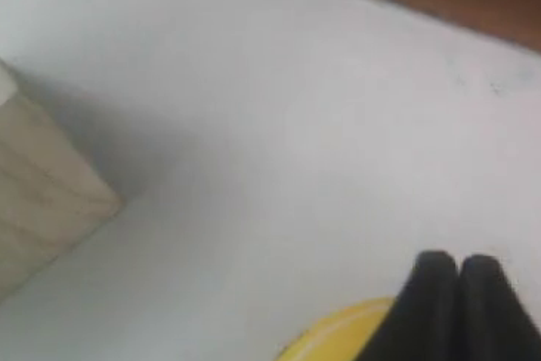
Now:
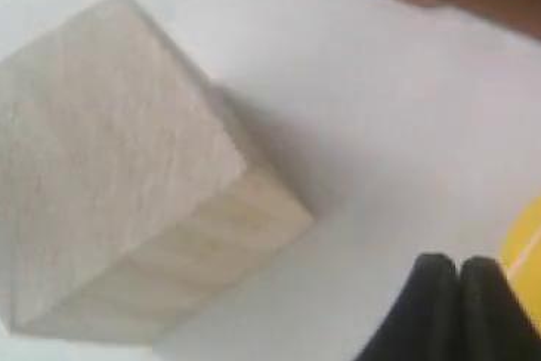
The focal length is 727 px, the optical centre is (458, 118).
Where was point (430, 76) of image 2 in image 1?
[261, 37]
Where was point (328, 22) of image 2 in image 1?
out of view
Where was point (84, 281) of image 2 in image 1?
out of view
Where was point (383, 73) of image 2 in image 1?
[207, 36]
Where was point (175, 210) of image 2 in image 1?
out of view
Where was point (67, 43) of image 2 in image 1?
out of view
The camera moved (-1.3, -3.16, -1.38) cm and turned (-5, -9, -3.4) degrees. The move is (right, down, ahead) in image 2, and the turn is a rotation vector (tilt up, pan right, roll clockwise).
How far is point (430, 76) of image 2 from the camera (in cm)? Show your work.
Same point in image 1: (261, 37)
Lens distortion: small
Corrected for the turn = (261, 37) rotated by (5, 9, 3.4) degrees = (385, -33)
Shift in y = -33 - 76 = -109 px
Pixels from centre = -33 - 118 = -151 px
Depth = (focal length * move down - pixels from centre * move ahead) / shift = (727 * (-3.16) - (-151) * (-1.38)) / (-109) = (-2297.32 - 208.38) / (-109) = -2505.7 / (-109) = 23.0 cm
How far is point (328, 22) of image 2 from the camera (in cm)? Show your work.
Same point in image 1: out of view, so can't triangulate
Depth: about 24.3 cm
